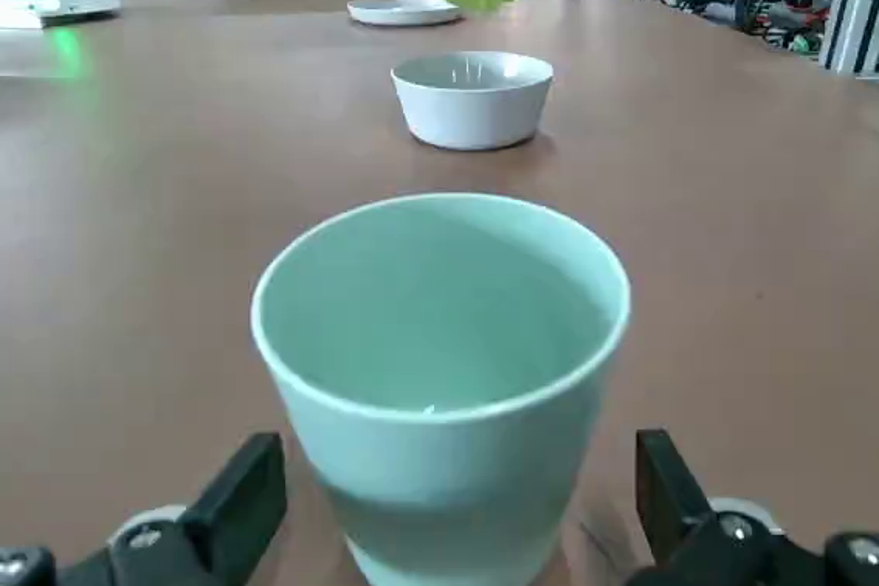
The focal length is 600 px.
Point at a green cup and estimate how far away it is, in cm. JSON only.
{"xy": [441, 379], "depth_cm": 17.6}
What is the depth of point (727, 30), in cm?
85.6
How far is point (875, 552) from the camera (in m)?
0.088
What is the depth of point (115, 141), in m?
0.439
